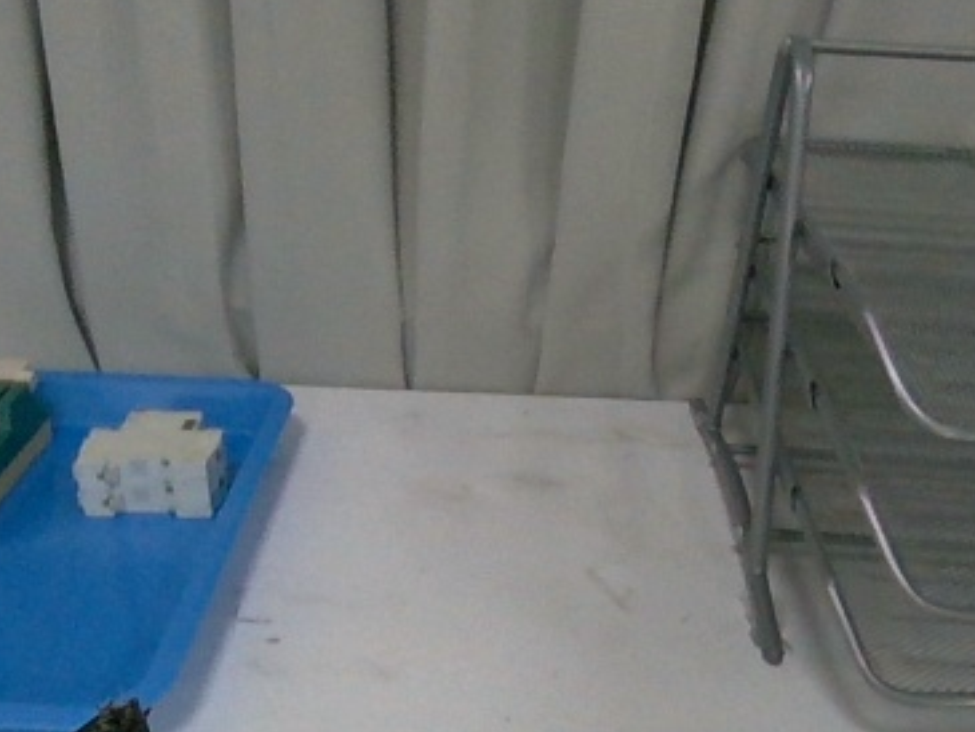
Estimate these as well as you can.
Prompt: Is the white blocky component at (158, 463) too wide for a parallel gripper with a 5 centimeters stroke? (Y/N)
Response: Y

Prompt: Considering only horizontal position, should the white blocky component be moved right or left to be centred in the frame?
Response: right

